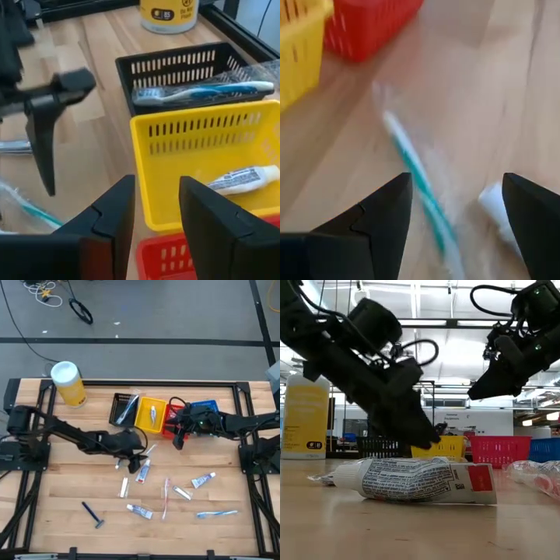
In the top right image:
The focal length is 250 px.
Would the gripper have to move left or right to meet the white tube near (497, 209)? right
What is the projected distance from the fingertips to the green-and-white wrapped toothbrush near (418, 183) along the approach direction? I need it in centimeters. 3.0 cm
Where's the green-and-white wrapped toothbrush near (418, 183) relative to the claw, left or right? left
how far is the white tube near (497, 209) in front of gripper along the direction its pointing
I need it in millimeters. 24 mm
